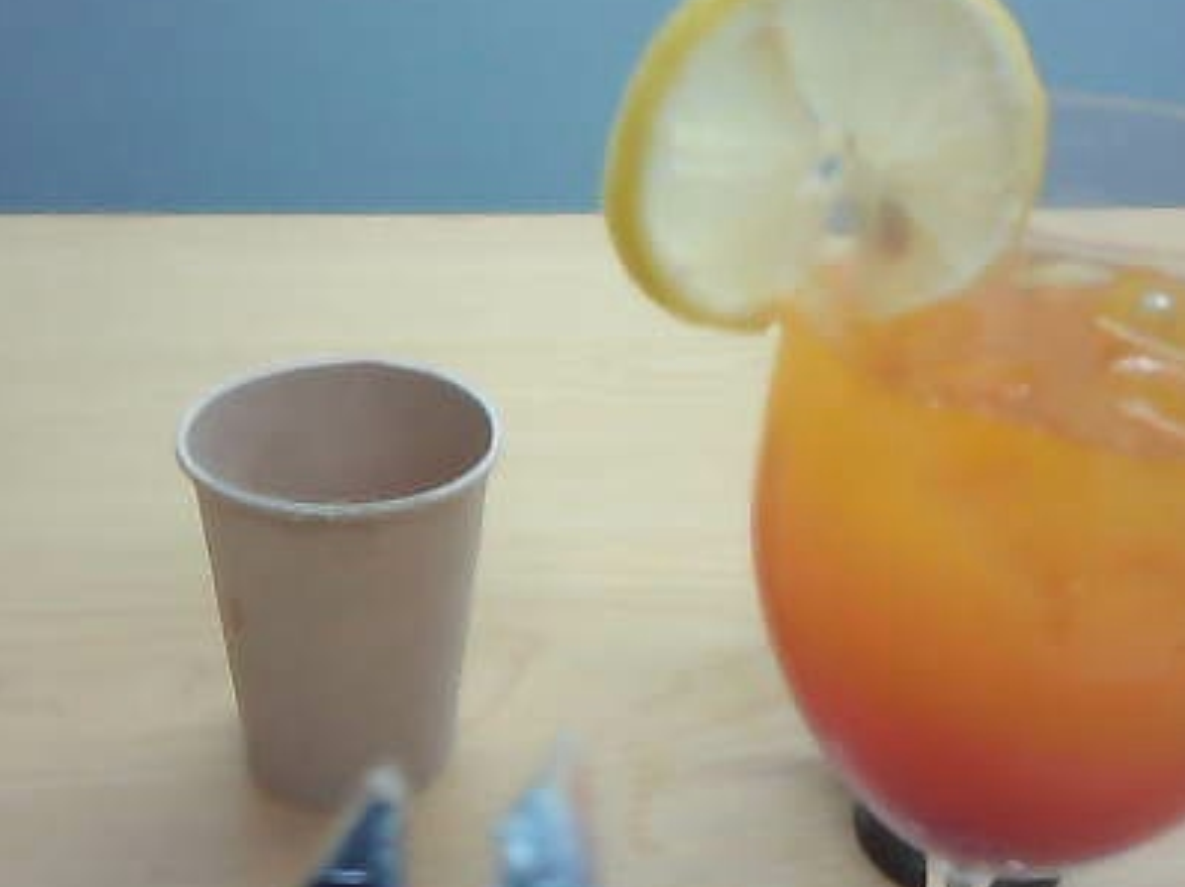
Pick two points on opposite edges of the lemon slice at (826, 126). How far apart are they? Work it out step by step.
Physical size ≈ 5.6 cm
Endpoints: (614, 126), (1043, 126)
Apparent size = 1043 - 614 = 429 px
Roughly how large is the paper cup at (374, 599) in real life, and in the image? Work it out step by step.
Physical size ≈ 10.9 cm
Endpoints: (319, 361), (418, 787)
Apparent size = sqrt((418 - 319)^2 + (787 - 361)^2) = 437 px
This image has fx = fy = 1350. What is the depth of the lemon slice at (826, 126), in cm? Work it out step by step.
Distance from the camera = focal length * physical size / apparent size = 1350 * 5.6 / 429 = 17.6 cm
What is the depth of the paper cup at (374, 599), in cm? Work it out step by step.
Distance from the camera = focal length * physical size / apparent size = 1350 * 10.9 / 437 = 33.7 cm
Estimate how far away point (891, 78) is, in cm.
17.0
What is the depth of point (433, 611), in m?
0.31
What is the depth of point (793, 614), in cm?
17.2
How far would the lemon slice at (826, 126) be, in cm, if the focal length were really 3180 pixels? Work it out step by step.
Distance from the camera = focal length * physical size / apparent size = 3180 * 5.6 / 429 = 41.5 cm
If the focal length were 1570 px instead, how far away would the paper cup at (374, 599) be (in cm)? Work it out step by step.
Distance from the camera = focal length * physical size / apparent size = 1570 * 10.9 / 437 = 39.2 cm
